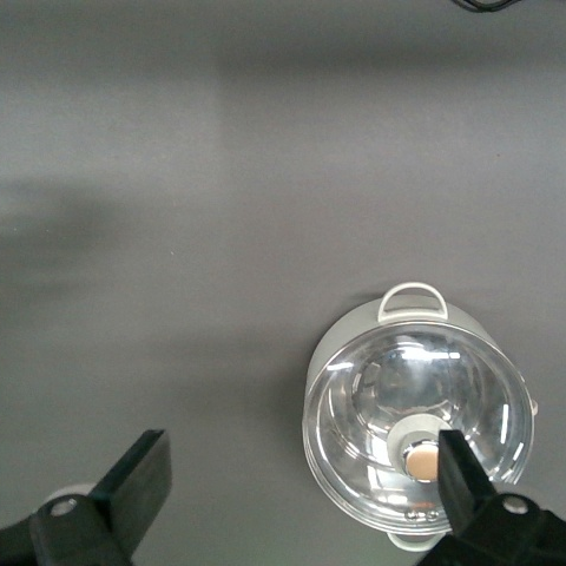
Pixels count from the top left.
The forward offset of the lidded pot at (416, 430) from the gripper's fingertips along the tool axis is 254 millimetres.
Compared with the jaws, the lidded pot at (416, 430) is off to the right.
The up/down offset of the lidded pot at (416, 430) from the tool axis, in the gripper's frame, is 109 millimetres down.
